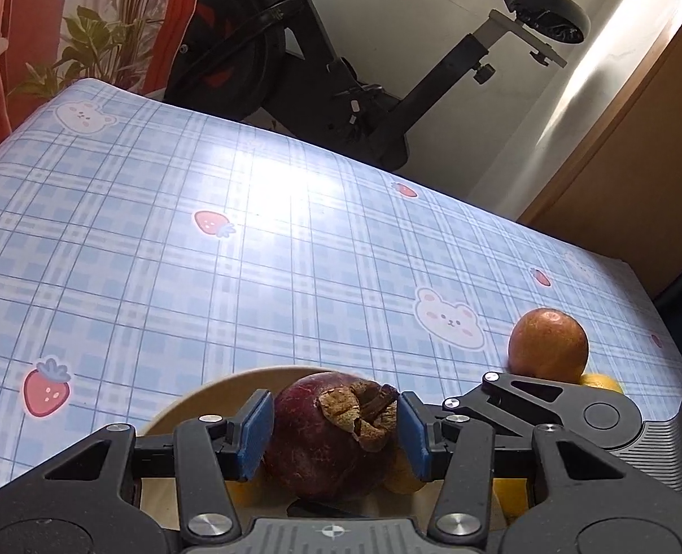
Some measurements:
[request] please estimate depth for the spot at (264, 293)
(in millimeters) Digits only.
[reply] 263
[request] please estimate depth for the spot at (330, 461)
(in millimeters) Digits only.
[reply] 141
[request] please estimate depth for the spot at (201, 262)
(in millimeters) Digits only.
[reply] 257
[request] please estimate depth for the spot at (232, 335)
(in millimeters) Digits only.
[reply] 232
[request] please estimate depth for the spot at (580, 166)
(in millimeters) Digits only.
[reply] 620
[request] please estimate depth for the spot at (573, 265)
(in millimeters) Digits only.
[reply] 523
